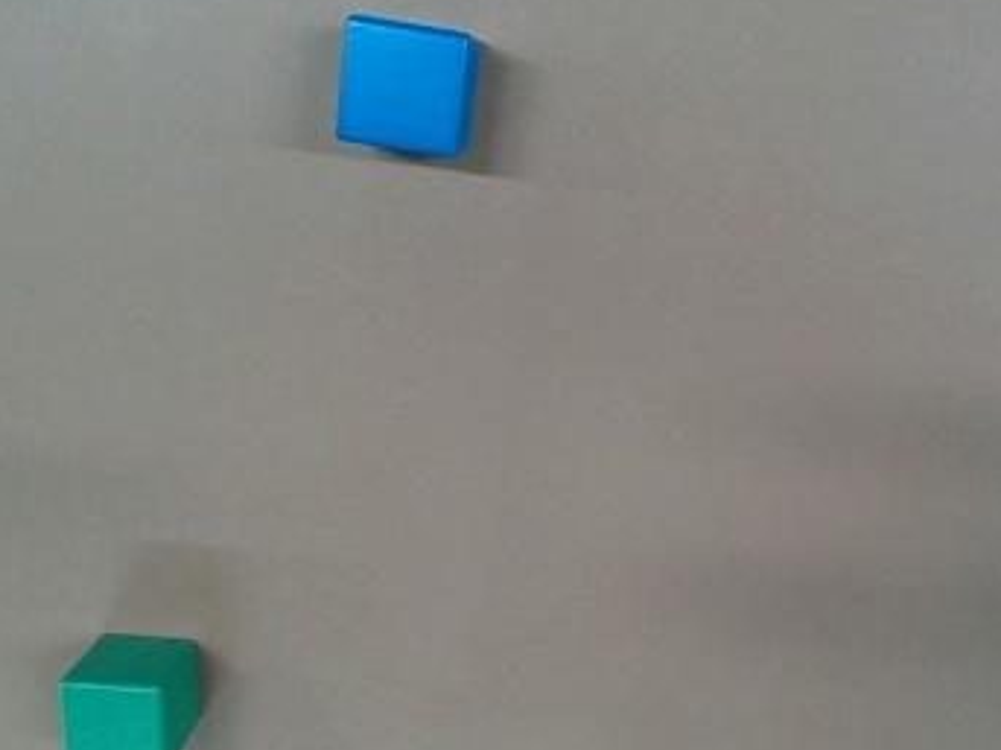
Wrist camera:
**Trimming the image from the top edge downward, which of the blue block at (410,74) or the green cube at (132,693) stays visible longer?**
the green cube

**Which direction, right or left, should a viewer glance to move from the green cube at (132,693) over to the blue block at (410,74) in this picture?**
right

**Is the green cube at (132,693)'s pixel x-coordinate greater than half the image width?**
no

